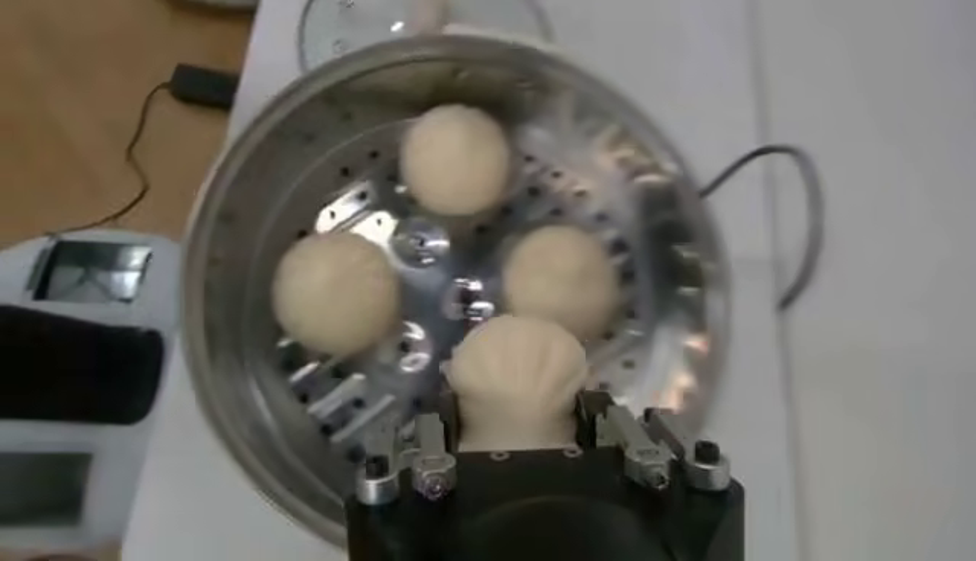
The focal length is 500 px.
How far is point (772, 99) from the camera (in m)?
0.621
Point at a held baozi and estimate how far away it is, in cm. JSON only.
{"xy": [517, 378], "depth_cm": 22.8}
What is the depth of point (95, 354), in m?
0.816
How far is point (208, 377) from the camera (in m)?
0.256
